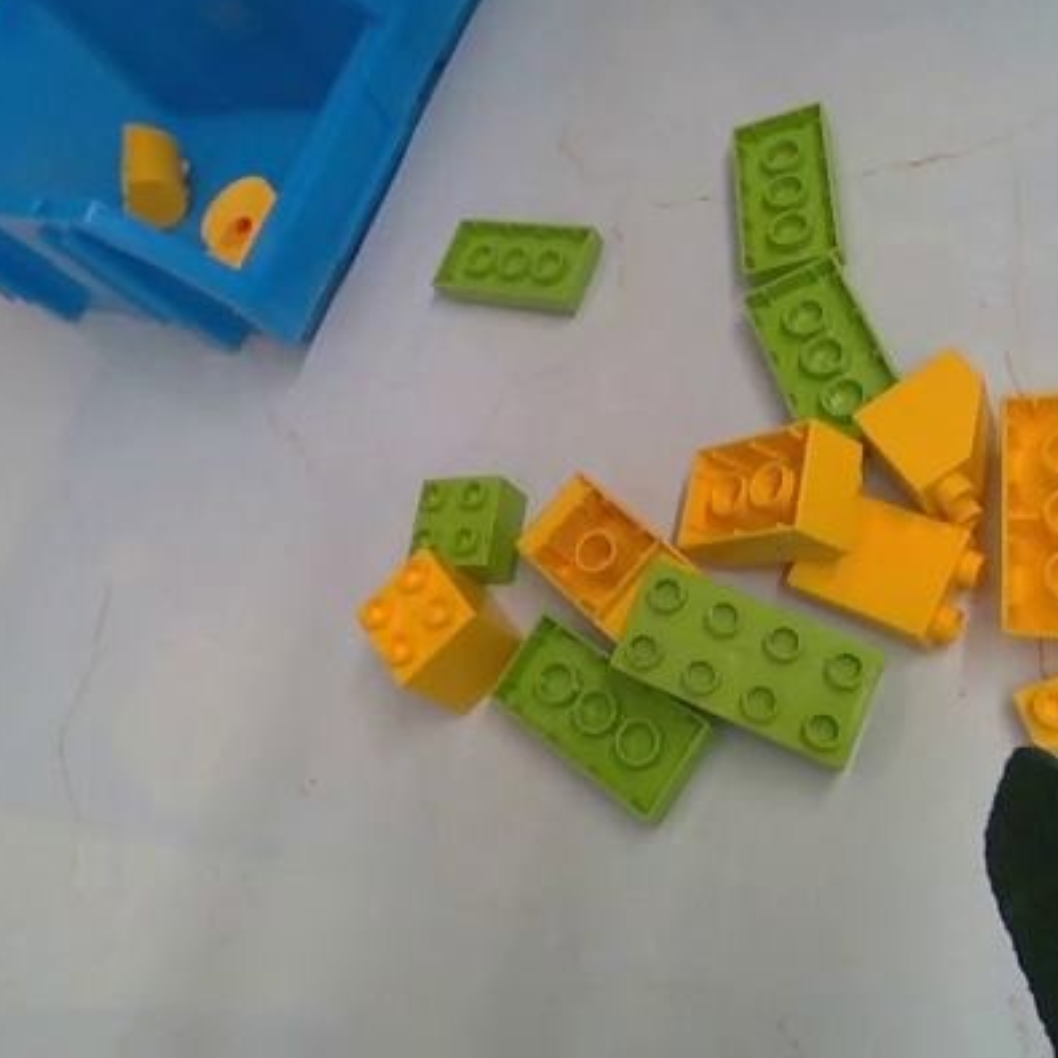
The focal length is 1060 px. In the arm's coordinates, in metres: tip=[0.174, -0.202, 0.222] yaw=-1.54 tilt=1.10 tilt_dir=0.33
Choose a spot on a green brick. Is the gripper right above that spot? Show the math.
Green brick: pixel (612, 724)
Spot straight below the gripper: (930, 976)
Error right in the image: about -0.069 m
Error up in the image: about 0.066 m
Image right, in the arm's axes = (cos(yaw), sin(yaw)) = (cos(-1.54), sin(-1.54)) = (0.031, -1.000)
Image up, in the arm's axes = (-sin(yaw), cos(yaw)) = (1.000, 0.031)
Move = error right * image right + error up * image up = -0.069 * (0.031, -1.000) + 0.066 * (1.000, 0.031) = (0.064, 0.071) m
New position = tip + move = (0.174, -0.202) + (0.064, 0.071) = (0.238, -0.131) m
Length of the move = sqrt(0.064^2 + 0.071^2) = 0.096 m
Lined up (within 0.02 m)? 0.096 >= 0.02, so no
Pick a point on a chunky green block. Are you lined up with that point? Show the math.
Chunky green block: pixel (512, 266)
Spot straight below the gripper: (930, 976)
Error right in the image: about -0.094 m
Error up in the image: about 0.247 m
Image right, in the arm's axes = (cos(yaw), sin(yaw)) = (cos(-1.54), sin(-1.54)) = (0.031, -1.000)
Image up, in the arm's axes = (-sin(yaw), cos(yaw)) = (1.000, 0.031)
Move = error right * image right + error up * image up = -0.094 * (0.031, -1.000) + 0.247 * (1.000, 0.031) = (0.244, 0.102) m
New position = tip + move = (0.174, -0.202) + (0.244, 0.102) = (0.418, -0.100) m
Length of the move = sqrt(0.244^2 + 0.102^2) = 0.264 m
Lined up (within 0.02 m)? 0.264 >= 0.02, so no
